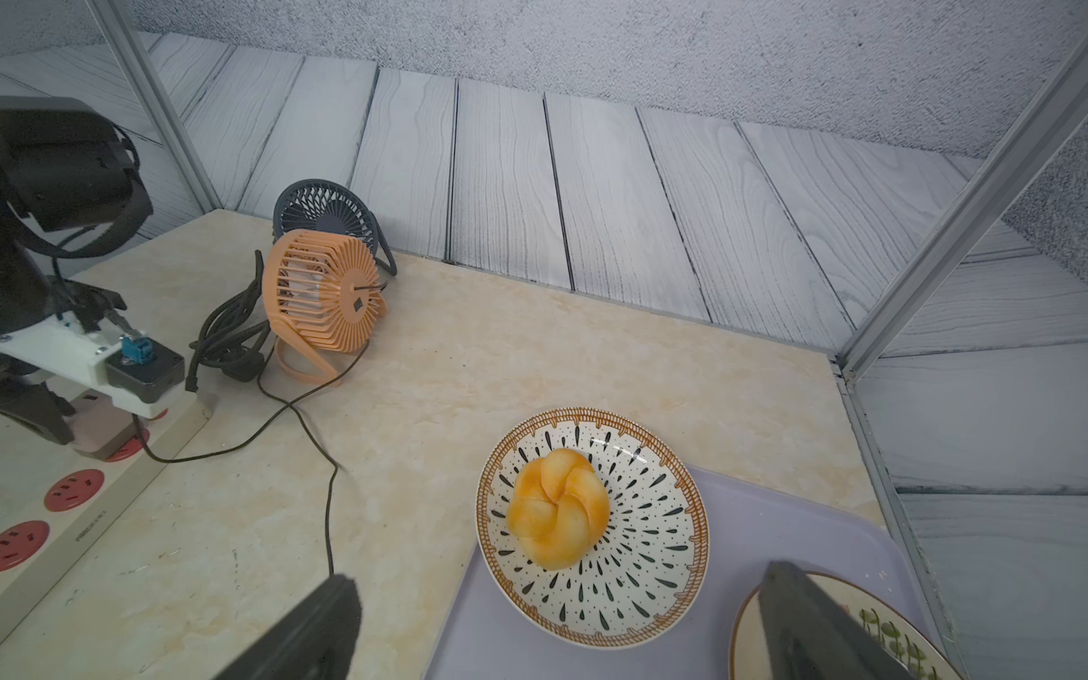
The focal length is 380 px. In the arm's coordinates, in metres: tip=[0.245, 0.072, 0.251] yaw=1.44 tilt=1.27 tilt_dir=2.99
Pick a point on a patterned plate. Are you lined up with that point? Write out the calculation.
Patterned plate: at (664, 530)
Spot straight below the gripper: below the image
Error right in the image ≈ 0.120 m
Error up in the image ≈ 0.114 m
Image right, in the arm's axes = (cos(yaw), sin(yaw)) = (cos(1.44), sin(1.44)) = (0.130, 0.991)
Image up, in the arm's axes = (-sin(yaw), cos(yaw)) = (-0.991, 0.130)
Move = error right * image right + error up * image up = 0.120 * (0.130, 0.991) + 0.114 * (-0.991, 0.130) = (-0.097, 0.134) m
Target = tip + move = (0.245, 0.072) + (-0.097, 0.134) = (0.148, 0.206) m
Length of the move = sqrt((-0.097)^2 + 0.134^2) = 0.165 m
Lined up (within 0.02 m)? 0.165 >= 0.02, so no
